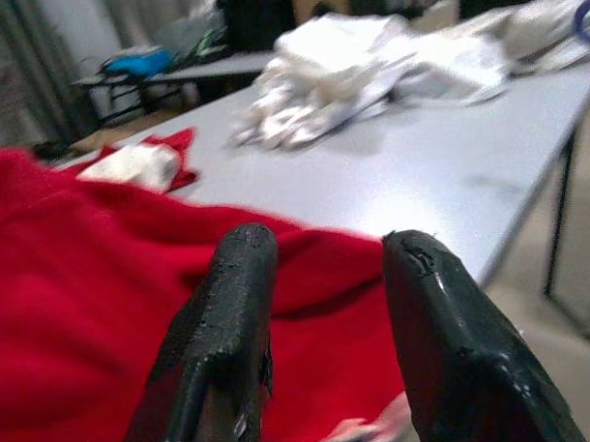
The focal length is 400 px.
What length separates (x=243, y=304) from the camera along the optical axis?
0.214ft

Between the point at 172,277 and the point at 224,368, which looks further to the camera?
the point at 172,277

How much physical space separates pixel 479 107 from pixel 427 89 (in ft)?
0.252

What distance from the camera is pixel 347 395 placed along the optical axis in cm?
15.7

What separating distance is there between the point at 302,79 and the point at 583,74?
0.398 m

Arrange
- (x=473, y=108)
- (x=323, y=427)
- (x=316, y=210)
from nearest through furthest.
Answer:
1. (x=323, y=427)
2. (x=316, y=210)
3. (x=473, y=108)

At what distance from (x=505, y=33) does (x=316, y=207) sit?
1.578ft

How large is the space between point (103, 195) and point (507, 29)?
64.3 centimetres

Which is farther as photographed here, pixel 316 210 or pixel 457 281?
pixel 316 210

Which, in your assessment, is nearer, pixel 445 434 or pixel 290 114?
pixel 445 434

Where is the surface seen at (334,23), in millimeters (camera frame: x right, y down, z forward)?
(59, -299, 585)

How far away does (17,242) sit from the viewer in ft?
0.542

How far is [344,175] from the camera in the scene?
0.393 m

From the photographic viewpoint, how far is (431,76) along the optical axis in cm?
53.5

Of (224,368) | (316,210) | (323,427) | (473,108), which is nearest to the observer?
(224,368)

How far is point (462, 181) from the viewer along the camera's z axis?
0.338m

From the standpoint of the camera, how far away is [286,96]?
574 millimetres

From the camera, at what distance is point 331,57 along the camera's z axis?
1.690 feet

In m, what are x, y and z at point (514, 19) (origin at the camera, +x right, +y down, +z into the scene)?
(0.336, -0.309, 0.588)

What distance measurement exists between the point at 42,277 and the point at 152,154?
291 mm

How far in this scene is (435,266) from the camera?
7.4 cm

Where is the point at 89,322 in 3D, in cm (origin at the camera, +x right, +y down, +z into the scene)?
(-8.0, 4.0, 15.3)

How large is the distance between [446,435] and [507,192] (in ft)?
0.945
